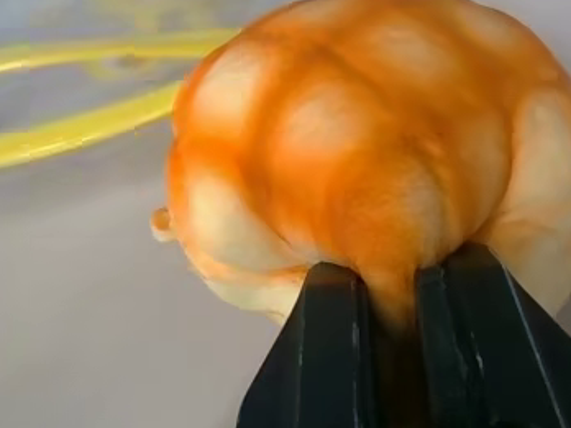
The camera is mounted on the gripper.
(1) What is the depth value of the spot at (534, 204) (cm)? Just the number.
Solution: 9.1
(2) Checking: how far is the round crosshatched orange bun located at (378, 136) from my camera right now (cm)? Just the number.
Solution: 7.9
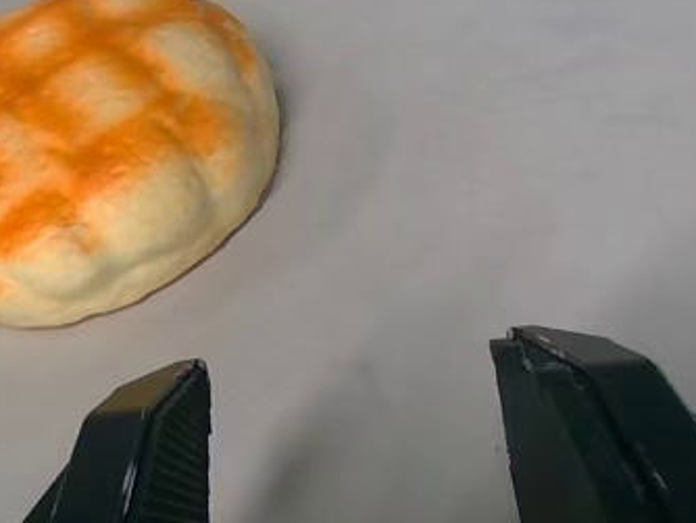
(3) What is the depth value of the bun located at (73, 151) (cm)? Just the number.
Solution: 15.9
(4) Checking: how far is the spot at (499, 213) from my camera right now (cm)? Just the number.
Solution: 17.0
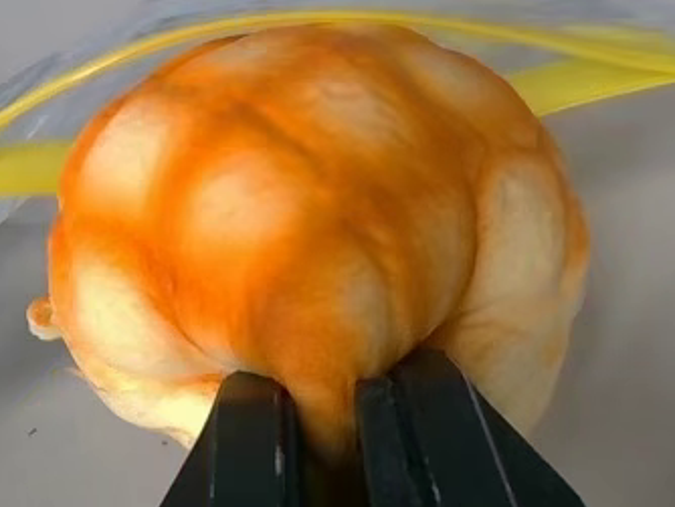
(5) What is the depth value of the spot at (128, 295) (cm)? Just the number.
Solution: 8.6
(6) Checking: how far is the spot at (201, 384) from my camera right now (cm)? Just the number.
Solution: 8.8
